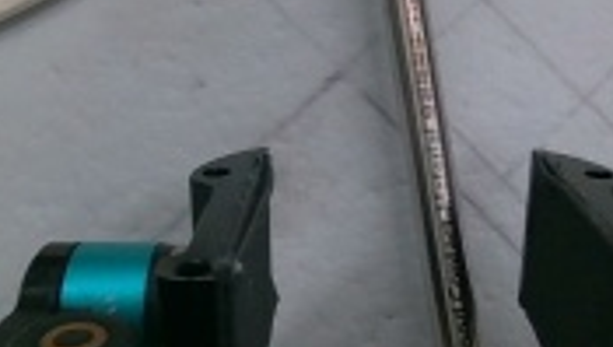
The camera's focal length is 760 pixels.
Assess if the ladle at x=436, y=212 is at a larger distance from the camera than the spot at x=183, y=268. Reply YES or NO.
YES
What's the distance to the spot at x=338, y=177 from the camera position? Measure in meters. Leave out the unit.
0.122
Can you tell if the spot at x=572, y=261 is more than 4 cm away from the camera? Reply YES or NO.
YES
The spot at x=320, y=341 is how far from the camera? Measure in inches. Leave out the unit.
4.6
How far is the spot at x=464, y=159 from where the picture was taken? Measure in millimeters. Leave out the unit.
123
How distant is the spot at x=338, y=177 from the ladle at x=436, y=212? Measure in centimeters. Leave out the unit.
1.7
